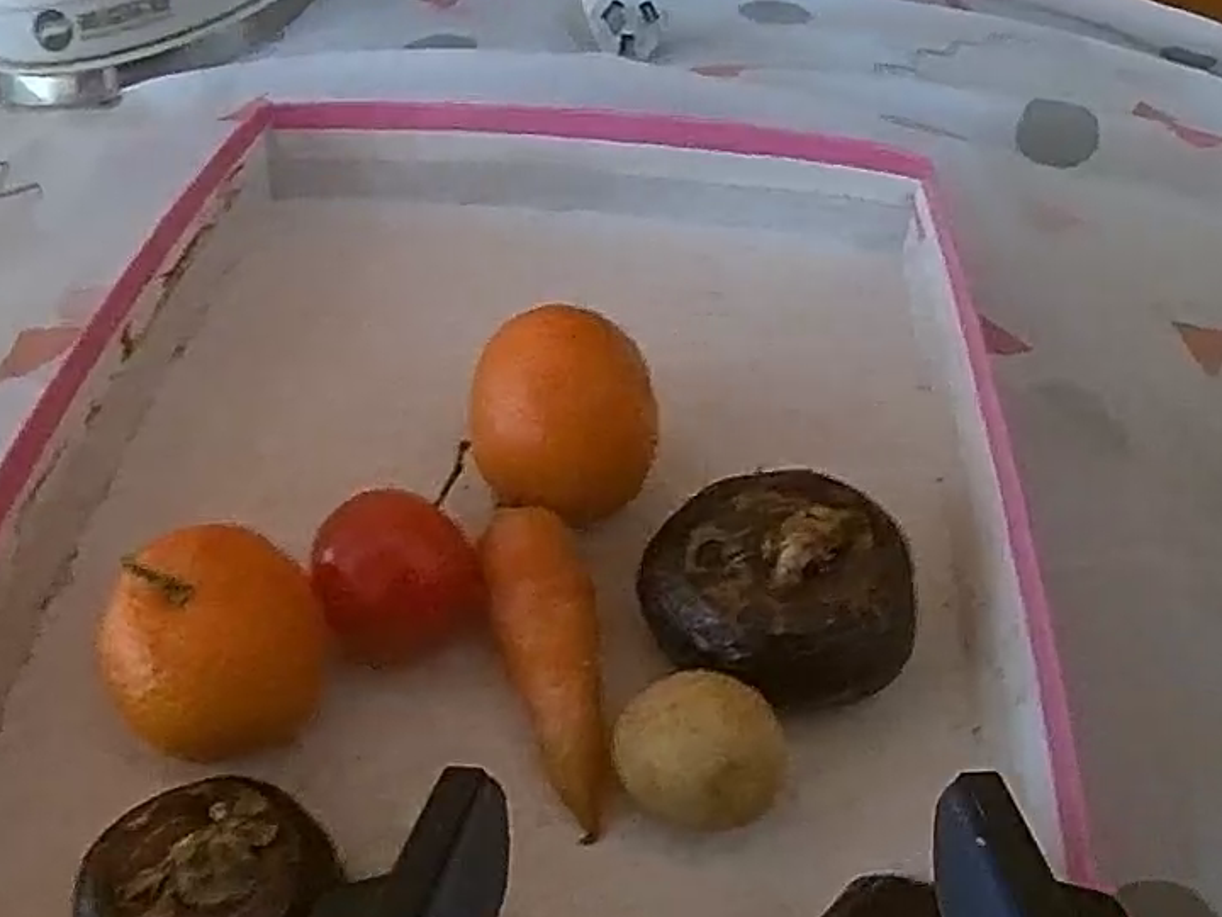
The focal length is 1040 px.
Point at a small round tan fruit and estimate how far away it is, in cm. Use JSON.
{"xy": [701, 754], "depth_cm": 15.2}
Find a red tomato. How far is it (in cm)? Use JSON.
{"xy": [389, 562], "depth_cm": 16.5}
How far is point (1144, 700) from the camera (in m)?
0.197
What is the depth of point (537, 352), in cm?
18.1
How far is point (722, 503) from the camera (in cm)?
18.0
